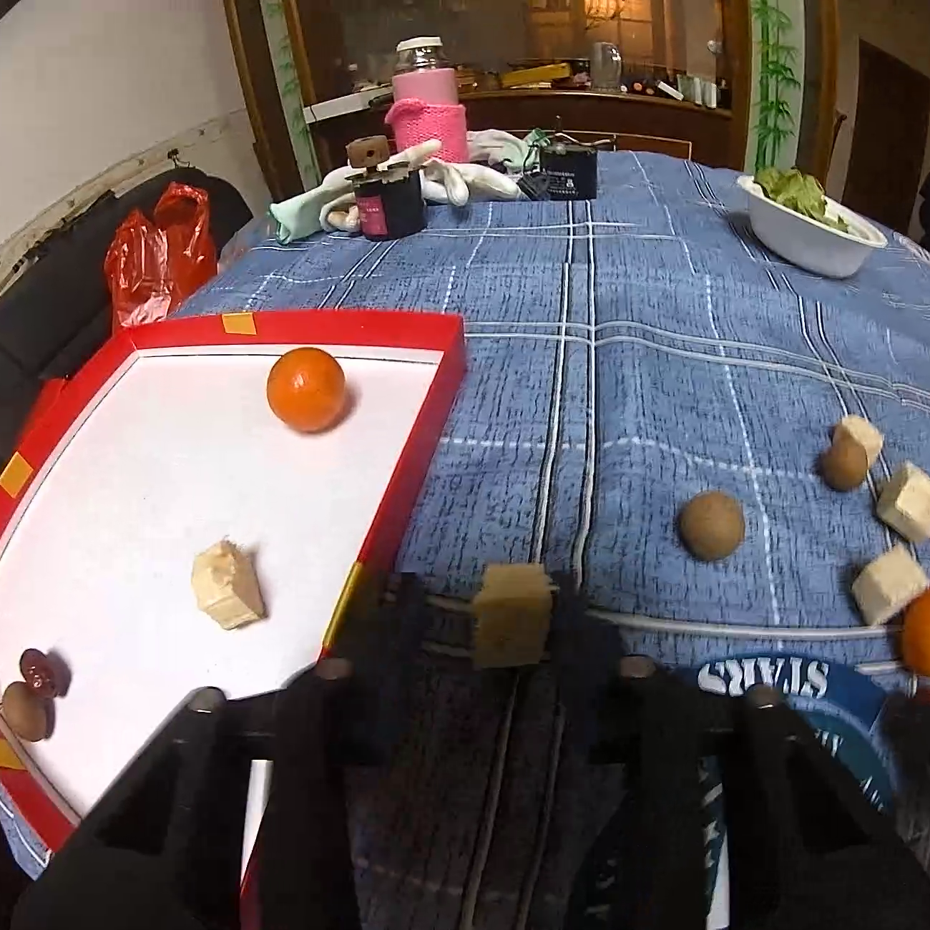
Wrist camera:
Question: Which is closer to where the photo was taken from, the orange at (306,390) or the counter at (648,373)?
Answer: orange

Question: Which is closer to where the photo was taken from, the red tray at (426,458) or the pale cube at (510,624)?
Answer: pale cube

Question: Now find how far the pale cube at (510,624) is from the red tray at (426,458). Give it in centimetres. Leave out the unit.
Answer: 6.6

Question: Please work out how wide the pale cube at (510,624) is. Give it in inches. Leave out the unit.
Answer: 0.7

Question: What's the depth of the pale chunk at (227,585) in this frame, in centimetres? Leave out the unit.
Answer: 9.9

